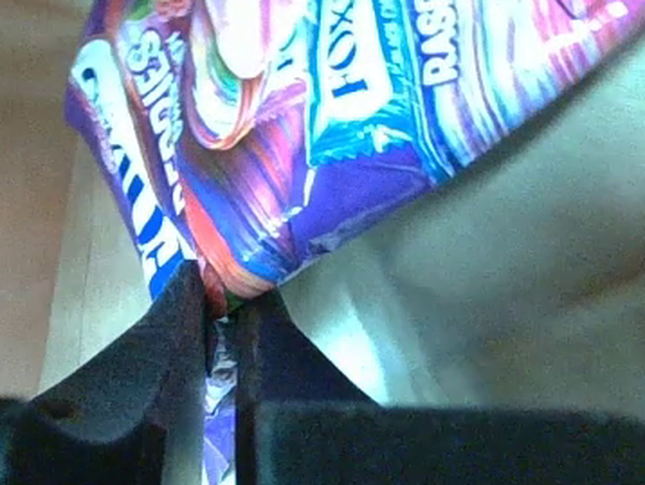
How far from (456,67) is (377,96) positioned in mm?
13

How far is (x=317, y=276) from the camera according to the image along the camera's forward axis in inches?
6.49

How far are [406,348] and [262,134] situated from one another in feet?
0.166

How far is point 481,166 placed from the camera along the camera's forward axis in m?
0.120

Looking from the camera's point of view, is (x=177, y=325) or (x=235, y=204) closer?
(x=177, y=325)

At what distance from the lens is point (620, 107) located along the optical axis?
0.098 m

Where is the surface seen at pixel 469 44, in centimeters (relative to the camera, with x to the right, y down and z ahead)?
(2.1, -2.9, 10.3)

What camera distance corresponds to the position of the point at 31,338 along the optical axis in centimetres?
27.5

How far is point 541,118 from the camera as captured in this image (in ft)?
0.359

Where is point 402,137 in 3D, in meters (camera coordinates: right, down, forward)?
(0.012, -0.016, 0.110)

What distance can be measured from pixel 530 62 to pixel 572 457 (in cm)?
7.7

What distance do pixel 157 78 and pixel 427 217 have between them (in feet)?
0.210

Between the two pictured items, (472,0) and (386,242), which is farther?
(386,242)

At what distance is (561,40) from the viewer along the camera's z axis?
9.7 cm

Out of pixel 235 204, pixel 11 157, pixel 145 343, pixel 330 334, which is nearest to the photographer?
pixel 145 343

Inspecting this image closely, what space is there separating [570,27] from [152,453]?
0.077 meters

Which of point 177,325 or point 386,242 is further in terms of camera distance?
point 386,242

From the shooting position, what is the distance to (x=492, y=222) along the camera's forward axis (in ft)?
0.390

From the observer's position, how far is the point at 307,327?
17.0 cm

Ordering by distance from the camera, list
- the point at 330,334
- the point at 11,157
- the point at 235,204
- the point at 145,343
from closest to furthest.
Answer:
the point at 145,343 < the point at 235,204 < the point at 330,334 < the point at 11,157

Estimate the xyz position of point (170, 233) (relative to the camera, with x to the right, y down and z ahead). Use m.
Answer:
(-0.031, -0.002, 0.142)

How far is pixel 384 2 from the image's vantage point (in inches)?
4.27

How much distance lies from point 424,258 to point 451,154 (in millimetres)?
31
